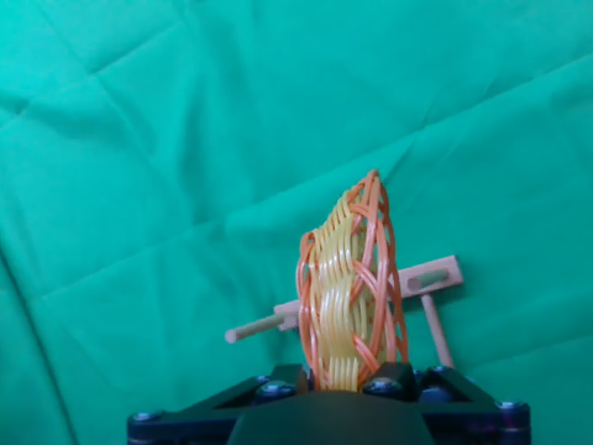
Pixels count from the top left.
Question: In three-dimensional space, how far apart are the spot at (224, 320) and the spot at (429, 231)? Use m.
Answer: 0.199

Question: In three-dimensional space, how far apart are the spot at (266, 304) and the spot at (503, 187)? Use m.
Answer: 0.219

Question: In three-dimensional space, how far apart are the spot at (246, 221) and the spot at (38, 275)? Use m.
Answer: 0.243

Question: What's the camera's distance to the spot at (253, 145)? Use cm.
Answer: 48.6

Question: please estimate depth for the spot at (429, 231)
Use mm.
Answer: 424

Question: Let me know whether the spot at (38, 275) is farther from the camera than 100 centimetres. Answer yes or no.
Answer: no

